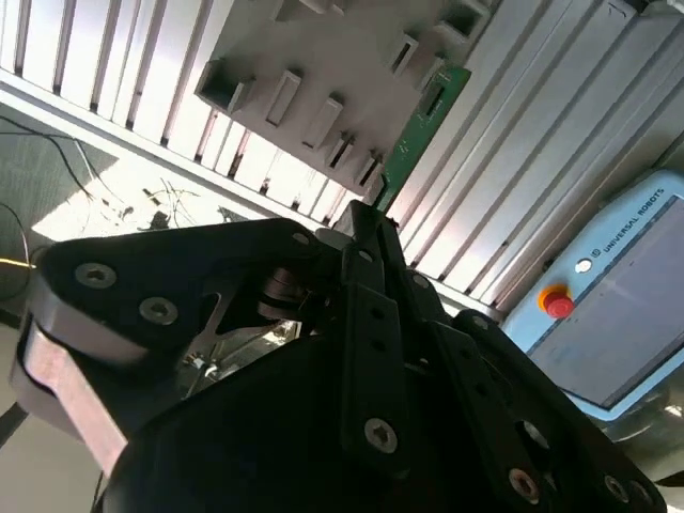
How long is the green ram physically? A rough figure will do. About 2 in.
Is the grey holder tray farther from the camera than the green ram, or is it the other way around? the grey holder tray
